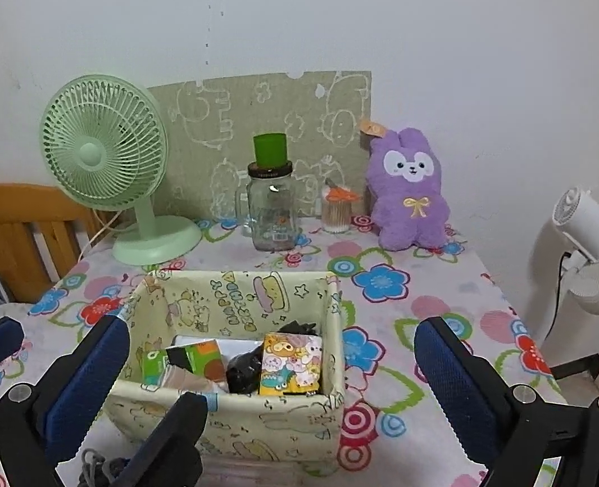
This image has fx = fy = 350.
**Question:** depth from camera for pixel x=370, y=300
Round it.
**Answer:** about 18in

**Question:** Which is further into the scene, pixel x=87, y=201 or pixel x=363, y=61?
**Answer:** pixel x=363, y=61

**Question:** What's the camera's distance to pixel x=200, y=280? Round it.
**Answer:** about 13in

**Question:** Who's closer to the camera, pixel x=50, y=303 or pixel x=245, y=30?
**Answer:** pixel x=50, y=303

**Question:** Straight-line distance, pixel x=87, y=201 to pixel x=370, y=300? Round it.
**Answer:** about 18in

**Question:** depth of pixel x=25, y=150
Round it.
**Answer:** about 25in

